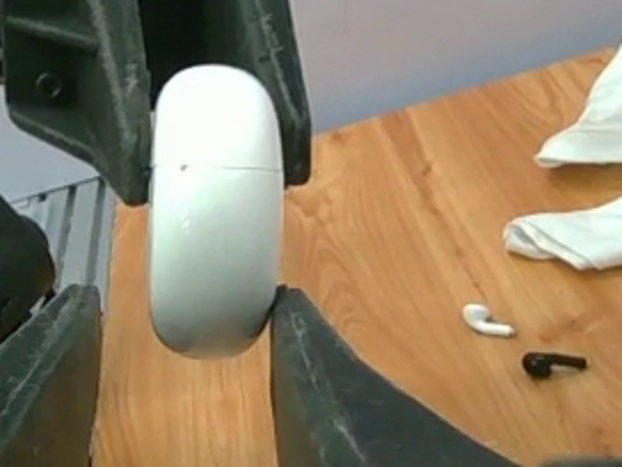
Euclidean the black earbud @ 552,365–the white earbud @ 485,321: 5 centimeters.
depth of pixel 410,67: 80 centimeters.
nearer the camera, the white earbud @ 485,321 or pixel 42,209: The white earbud @ 485,321.
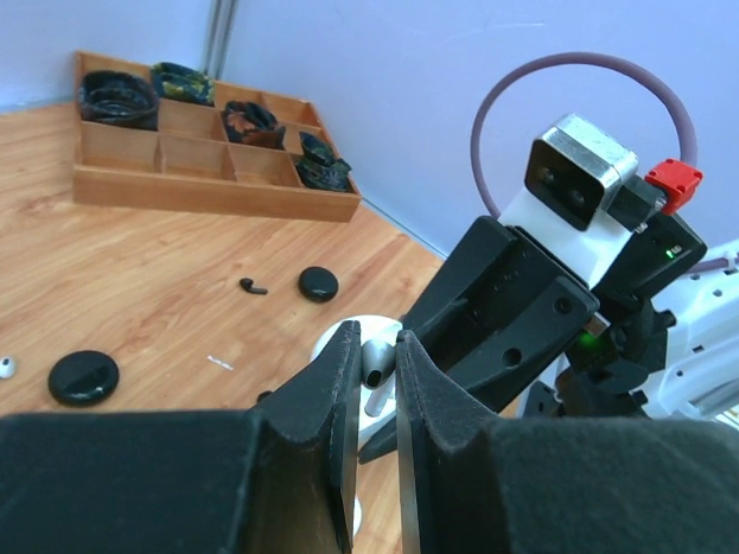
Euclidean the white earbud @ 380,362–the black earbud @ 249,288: 40 centimeters.
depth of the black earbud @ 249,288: 52 centimeters.
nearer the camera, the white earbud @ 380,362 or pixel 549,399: The white earbud @ 380,362.
